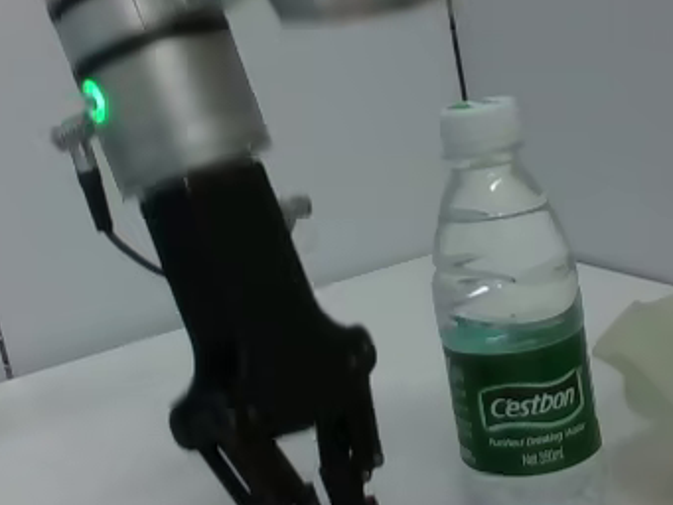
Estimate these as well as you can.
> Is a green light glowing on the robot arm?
Yes, a green light is glowing on the silver part of the arm.
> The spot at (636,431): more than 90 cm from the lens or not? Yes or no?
No
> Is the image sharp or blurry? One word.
Blurry
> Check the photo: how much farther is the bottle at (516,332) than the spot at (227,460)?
By about 6.7 cm.
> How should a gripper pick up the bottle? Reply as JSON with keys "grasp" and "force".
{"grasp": "around the sides of the body, keeping it upright", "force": "gentle but firm, as thin plastic can crumple"}
